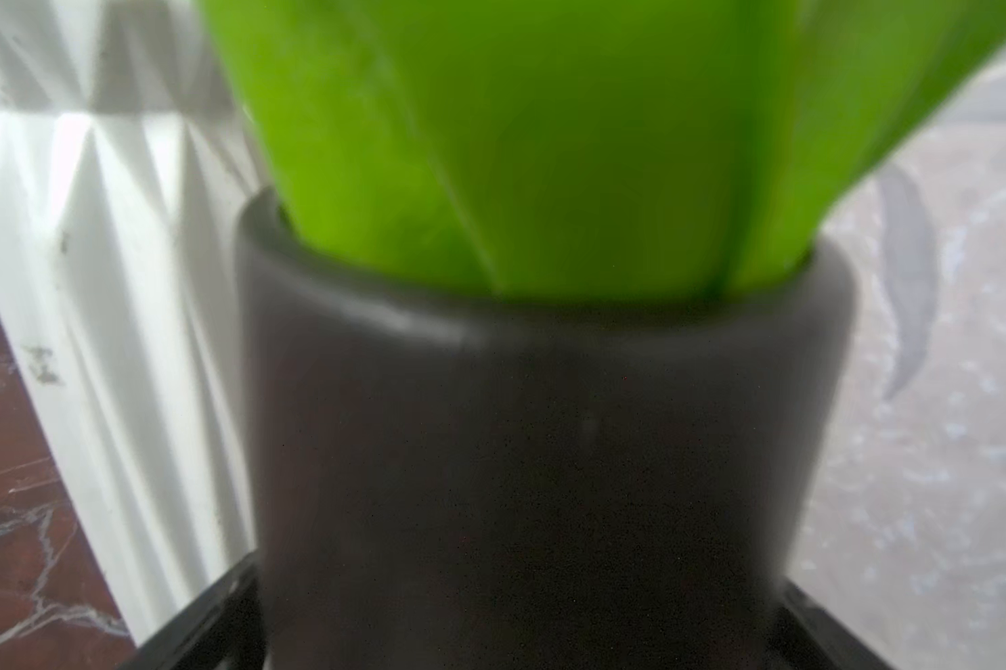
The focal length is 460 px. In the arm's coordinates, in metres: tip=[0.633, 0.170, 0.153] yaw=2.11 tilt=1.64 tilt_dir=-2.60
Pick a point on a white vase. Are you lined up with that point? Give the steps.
White vase: pixel (118, 161)
Spot straight below the gripper: below the picture
Gap right in the picture ≈ -0.089 m
Gap up in the picture ≈ 0.045 m
Picture right, in the arm's axes = (cos(yaw), sin(yaw)) = (cos(2.11), sin(2.11)) = (-0.513, 0.858)
Picture up, in the arm's axes = (-sin(yaw), cos(yaw)) = (-0.858, -0.513)
Move = gap right · picture right + gap up · picture up = -0.089 · (-0.513, 0.858) + 0.045 · (-0.858, -0.513) = (0.007, -0.099) m
New position = tip + move = (0.633, 0.170) + (0.007, -0.099) = (0.640, 0.071) m
Distance to move = √(0.007² + (-0.099)²) = 0.099 m
Lined up (within 0.02 m)? 0.099 ≥ 0.02, so no
